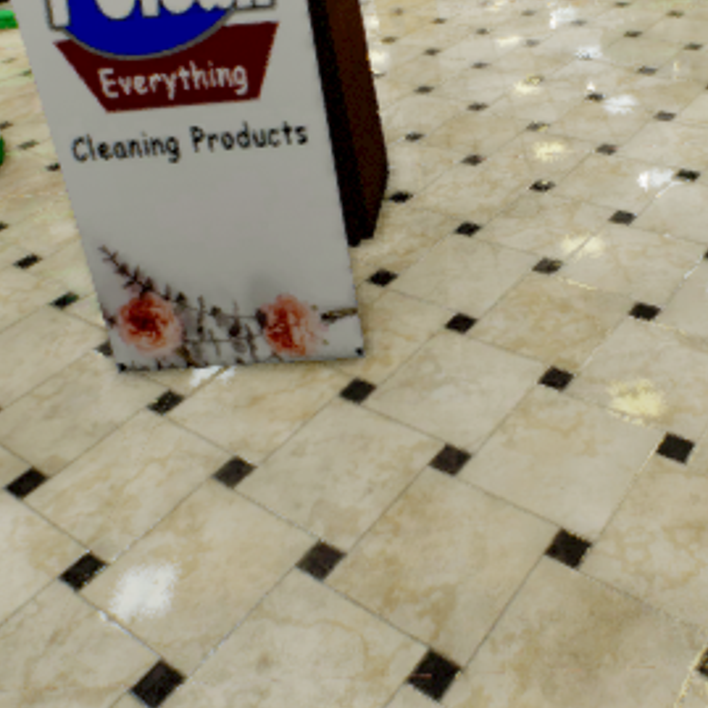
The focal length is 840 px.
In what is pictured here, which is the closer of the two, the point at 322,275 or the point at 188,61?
the point at 188,61

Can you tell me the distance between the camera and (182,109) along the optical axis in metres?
2.55

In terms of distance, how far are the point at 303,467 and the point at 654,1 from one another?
437 cm

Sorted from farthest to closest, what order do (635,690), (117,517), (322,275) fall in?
(322,275), (117,517), (635,690)

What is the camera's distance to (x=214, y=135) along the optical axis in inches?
101

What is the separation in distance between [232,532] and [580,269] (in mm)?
1502

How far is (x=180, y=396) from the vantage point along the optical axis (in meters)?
2.89

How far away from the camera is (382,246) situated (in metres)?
3.38

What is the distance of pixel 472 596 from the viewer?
81.8 inches

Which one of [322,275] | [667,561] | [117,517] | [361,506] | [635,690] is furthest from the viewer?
[322,275]

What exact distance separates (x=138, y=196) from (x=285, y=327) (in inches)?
24.4

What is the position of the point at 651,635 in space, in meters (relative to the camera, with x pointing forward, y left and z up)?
(1.89, -0.67, -0.62)

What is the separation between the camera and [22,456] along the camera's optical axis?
2816mm

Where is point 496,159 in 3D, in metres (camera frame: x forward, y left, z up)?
(3.80, -0.67, 0.92)

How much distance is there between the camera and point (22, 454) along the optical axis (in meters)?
2.83

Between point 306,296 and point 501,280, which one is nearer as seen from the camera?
point 306,296

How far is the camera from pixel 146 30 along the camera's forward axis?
245cm

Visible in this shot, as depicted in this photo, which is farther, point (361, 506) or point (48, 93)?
point (48, 93)

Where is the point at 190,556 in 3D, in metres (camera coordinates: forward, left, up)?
(2.37, 0.40, -0.50)

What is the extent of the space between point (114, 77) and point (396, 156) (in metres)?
1.73

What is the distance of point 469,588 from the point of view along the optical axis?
6.88 feet

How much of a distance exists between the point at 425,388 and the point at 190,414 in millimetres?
741

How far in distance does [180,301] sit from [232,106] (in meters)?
0.69
